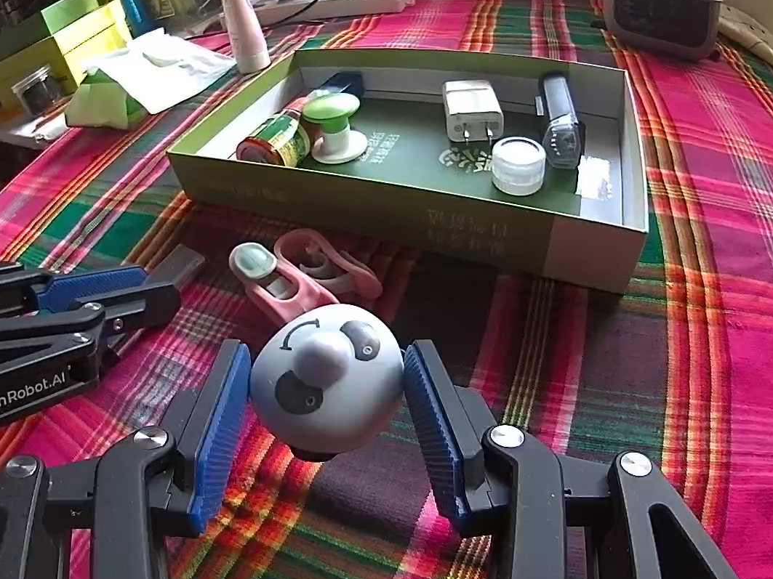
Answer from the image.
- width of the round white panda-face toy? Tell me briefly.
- Approximately 4.3 centimetres.
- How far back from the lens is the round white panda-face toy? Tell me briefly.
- Approximately 11.2 centimetres.
